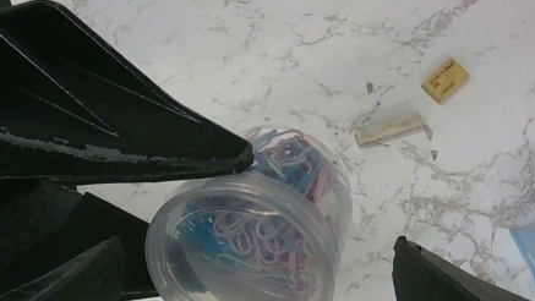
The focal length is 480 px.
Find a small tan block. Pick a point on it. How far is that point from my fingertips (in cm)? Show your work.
Where the fingertips would meet: at (256, 251), depth ≈ 14.9 cm
Small tan block: at (448, 80), depth ≈ 39.8 cm
Ahead = object depth − fingertip depth = 39.8 − 14.9 = 24.9 cm
Right of the fingertips ≈ 15.8 cm
Down from the fingertips ≈ -10.8 cm
Distance = √(ahead² + right² + down²) = √(24.9² + 15.8² + (-10.8)²) = 31.4 cm
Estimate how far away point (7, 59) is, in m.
0.135
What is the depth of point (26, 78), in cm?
13.6
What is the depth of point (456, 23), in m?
0.415
